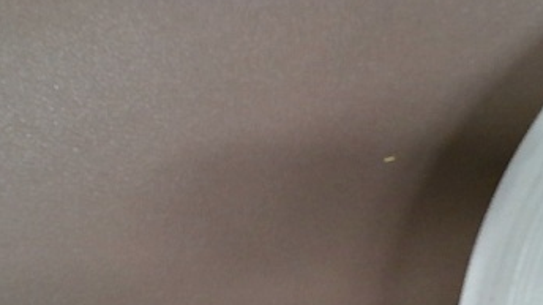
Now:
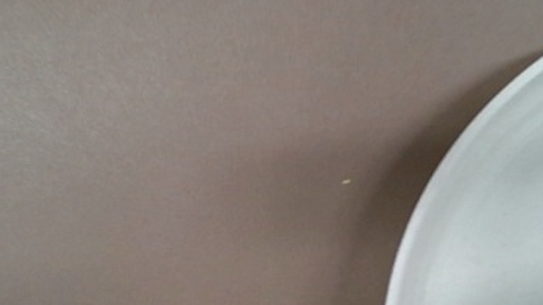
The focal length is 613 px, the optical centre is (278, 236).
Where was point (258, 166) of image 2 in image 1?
[270, 141]
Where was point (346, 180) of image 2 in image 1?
[389, 158]
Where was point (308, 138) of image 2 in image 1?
[337, 102]
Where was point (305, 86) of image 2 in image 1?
[332, 31]
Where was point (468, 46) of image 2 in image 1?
out of view
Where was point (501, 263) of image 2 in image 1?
out of view
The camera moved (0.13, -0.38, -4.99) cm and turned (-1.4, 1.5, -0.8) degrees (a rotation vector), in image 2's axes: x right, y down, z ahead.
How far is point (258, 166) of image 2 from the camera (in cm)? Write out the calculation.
Same point in image 1: (270, 141)
Lens distortion: small
Corrected for the turn = (270, 141) rotated by (1.4, -1.5, 0.8) degrees = (255, 125)
Shift in y = 125 − 166 = -41 px
Pixels from centre = 125 − 236 = -111 px
Depth = (focal length × move down − pixels from centre × move ahead) ÷ shift = (613 × (-0.38) − (-111) × (-4.99)) ÷ (-41) = (-232.94 − 553.89) ÷ (-41) = -786.83 ÷ (-41) = 19.2 cm
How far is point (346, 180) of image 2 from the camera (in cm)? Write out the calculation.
Same point in image 1: (389, 158)
Lens distortion: small
Corrected for the turn = (389, 158) rotated by (1.4, -1.5, 0.8) degrees = (374, 145)
Shift in y = 145 − 180 = -35 px
Pixels from centre = 145 − 236 = -91 px
Depth = (focal length × move down − pixels from centre × move ahead) ÷ shift = (613 × (-0.38) − (-91) × (-4.99)) ÷ (-35) = (-232.94 − 454.09) ÷ (-35) = -687.03 ÷ (-35) = 19.6 cm
